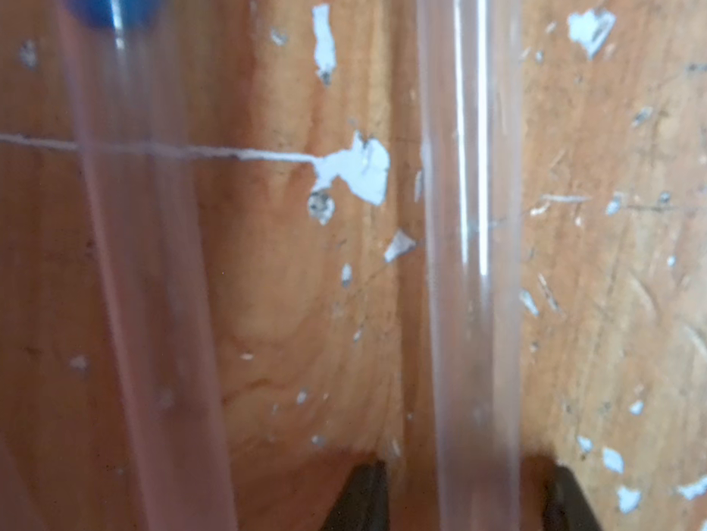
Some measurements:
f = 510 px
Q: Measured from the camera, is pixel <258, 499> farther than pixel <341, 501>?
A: Yes
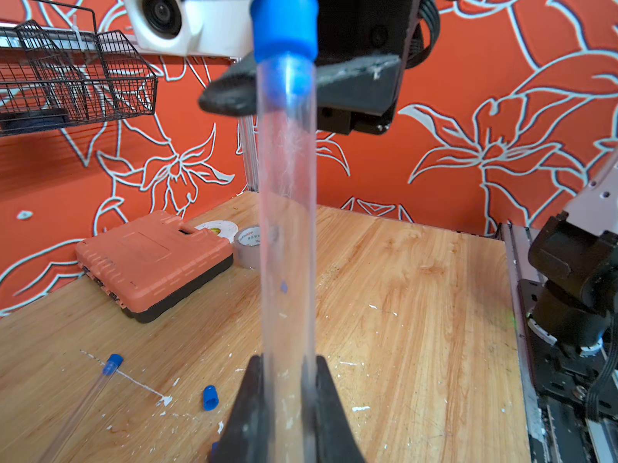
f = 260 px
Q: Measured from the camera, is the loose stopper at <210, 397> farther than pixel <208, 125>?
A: No
